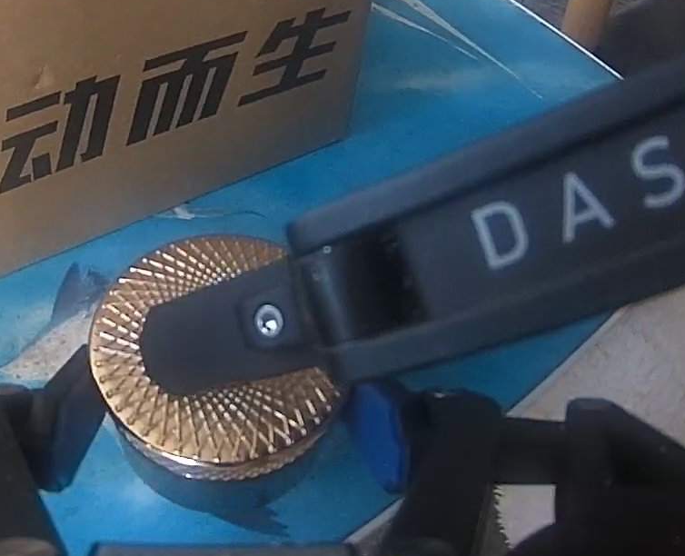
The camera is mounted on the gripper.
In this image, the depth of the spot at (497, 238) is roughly 66 mm.
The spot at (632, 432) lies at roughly 91 mm from the camera.
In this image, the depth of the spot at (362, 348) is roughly 74 mm.
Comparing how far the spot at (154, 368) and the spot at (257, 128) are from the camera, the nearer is the spot at (154, 368).
